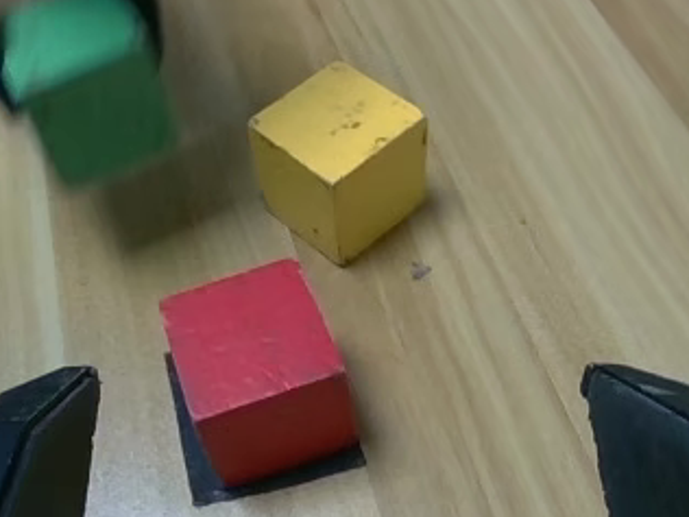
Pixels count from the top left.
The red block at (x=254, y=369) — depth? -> about 8.3 inches
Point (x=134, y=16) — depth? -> about 10.1 inches
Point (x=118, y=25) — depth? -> about 9.9 inches
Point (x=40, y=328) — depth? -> about 10.5 inches
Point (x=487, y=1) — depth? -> about 14.3 inches
